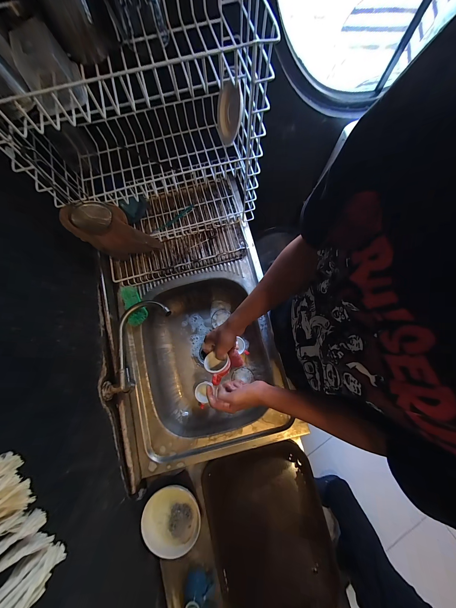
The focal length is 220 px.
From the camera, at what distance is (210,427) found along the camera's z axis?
0.684 metres

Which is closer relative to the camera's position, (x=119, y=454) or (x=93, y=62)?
(x=93, y=62)

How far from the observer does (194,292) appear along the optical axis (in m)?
0.791

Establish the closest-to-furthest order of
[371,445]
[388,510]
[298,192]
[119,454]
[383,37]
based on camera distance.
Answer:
[371,445] < [119,454] < [298,192] < [388,510] < [383,37]

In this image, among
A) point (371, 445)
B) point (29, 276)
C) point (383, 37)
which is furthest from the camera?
point (383, 37)

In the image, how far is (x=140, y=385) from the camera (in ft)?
2.207

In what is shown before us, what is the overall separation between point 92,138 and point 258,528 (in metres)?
1.195

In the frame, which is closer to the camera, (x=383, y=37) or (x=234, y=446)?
(x=234, y=446)

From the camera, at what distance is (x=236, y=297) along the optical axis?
0.831 meters

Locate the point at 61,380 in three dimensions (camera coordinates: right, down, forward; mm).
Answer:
(-343, 157, 457)

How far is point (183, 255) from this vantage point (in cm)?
75.3

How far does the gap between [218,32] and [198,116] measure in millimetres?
166

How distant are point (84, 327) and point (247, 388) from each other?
0.428 meters

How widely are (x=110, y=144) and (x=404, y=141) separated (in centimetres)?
66.6

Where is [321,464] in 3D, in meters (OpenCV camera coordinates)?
(0.561, 0.958, 1.330)

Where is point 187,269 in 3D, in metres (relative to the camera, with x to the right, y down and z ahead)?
(-0.133, -0.113, 0.733)

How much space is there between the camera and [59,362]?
0.460 meters

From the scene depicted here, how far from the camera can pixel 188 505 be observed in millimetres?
595

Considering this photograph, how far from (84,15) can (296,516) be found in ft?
4.169

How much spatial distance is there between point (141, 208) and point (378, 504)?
194.8cm

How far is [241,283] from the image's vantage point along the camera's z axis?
2.378ft

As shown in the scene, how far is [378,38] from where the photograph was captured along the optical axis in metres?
1.535

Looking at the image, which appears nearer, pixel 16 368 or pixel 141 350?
pixel 16 368
